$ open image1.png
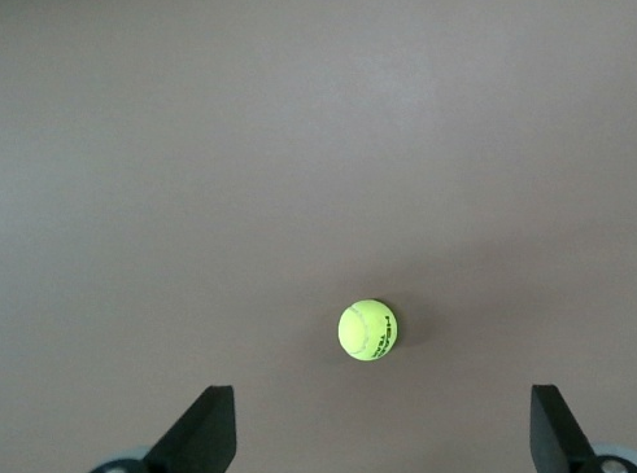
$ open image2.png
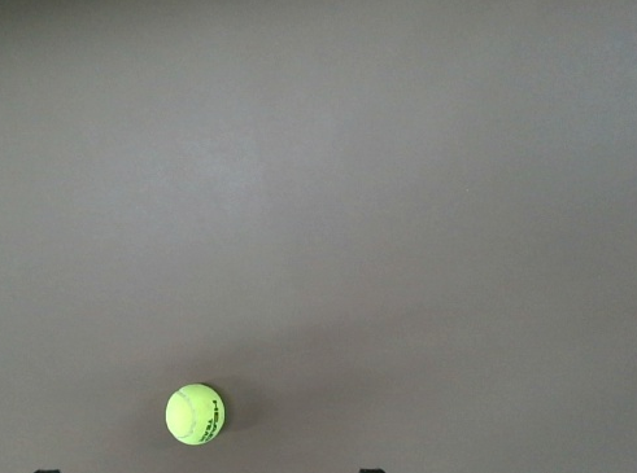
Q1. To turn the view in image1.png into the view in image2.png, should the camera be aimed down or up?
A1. Up.

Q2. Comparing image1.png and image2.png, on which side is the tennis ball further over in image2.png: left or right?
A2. Left.

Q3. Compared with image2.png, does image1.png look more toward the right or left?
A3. Left.

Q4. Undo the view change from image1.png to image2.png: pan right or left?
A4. Left.

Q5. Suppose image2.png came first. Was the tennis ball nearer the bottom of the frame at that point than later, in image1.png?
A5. Yes.

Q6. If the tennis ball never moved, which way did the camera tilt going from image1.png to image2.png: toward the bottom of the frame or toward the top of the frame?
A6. Toward the top of the frame.

